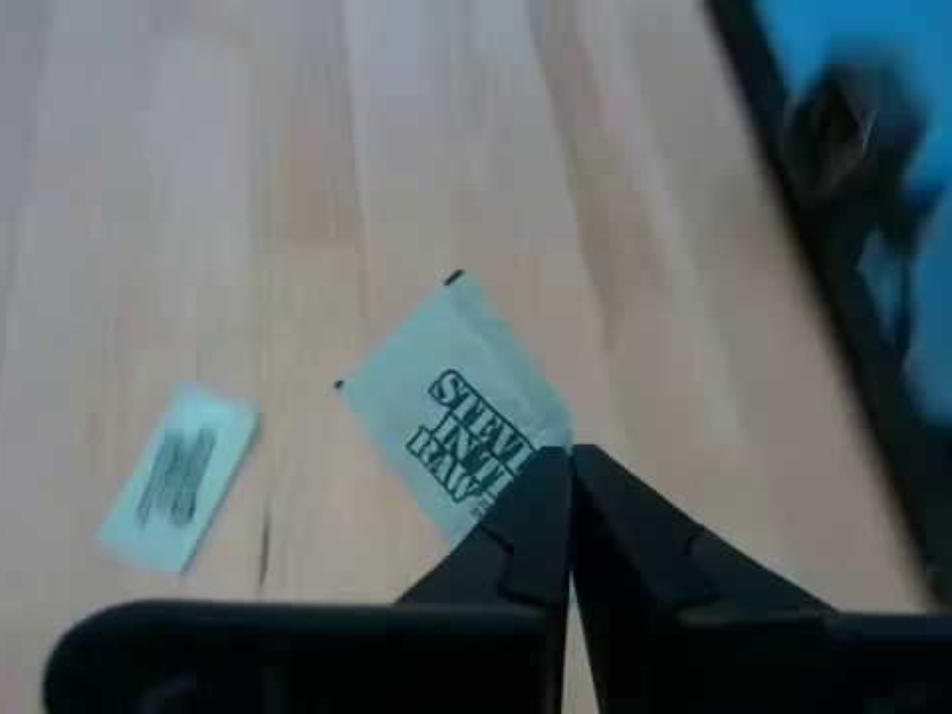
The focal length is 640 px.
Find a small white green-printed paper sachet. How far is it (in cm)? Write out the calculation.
Pixel: (189, 463)
Edge pixels: (133, 564), (225, 397)
Size in the image = sqrt((225 - 133)^2 + (564 - 397)^2) = 191 px
True size ≈ 6.6 cm
Depth = focal length * true size / size in the image = 640 * 6.6 / 191 = 22.1 cm
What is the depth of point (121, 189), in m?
0.278
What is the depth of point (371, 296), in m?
0.266
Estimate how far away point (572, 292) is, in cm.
27.2
